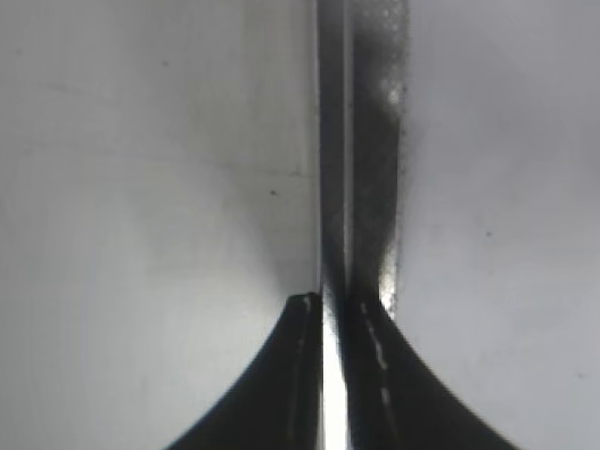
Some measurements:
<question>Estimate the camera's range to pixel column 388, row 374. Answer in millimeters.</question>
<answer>I'd say 85 mm.</answer>
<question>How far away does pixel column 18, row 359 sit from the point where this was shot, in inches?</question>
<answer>I'd estimate 4.5 in.</answer>
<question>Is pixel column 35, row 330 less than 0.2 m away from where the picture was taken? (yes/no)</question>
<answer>Yes.</answer>
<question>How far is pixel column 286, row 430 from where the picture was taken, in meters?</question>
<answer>Pixel column 286, row 430 sits about 0.074 m away.</answer>
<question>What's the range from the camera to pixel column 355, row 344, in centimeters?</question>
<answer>That's 9.9 cm.</answer>
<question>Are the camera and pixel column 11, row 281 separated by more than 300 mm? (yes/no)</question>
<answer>No.</answer>
